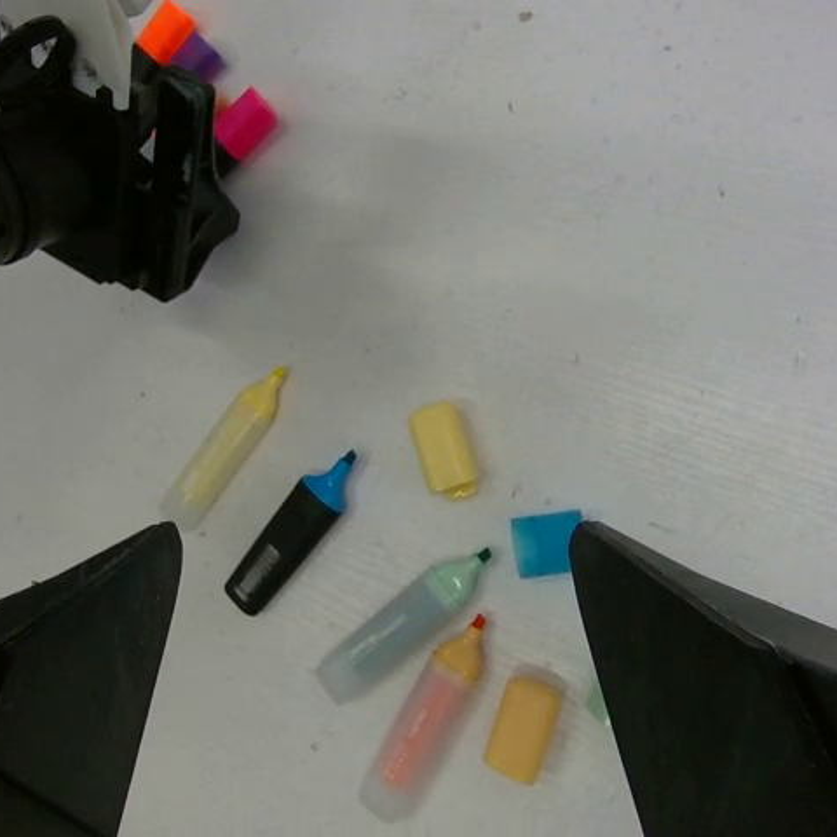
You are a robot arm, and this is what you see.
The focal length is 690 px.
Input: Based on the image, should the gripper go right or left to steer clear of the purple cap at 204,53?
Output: Right
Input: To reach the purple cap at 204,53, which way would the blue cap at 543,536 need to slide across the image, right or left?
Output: Left
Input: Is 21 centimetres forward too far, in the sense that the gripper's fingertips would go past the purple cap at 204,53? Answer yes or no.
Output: No
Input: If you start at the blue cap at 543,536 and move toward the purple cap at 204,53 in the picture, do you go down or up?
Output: Up
